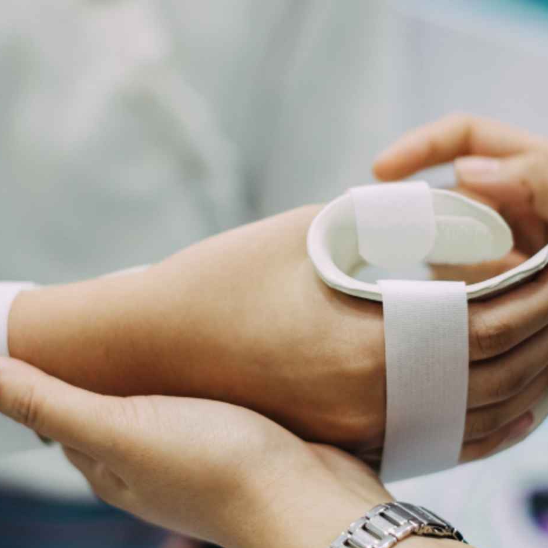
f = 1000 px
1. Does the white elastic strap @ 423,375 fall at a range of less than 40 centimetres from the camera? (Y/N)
Y
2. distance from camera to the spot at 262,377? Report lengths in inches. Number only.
13.1
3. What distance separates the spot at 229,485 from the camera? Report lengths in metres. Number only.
0.301
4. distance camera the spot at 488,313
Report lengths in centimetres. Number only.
31.5
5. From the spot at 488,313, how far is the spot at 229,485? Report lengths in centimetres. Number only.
9.8
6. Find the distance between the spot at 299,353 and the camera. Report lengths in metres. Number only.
0.326
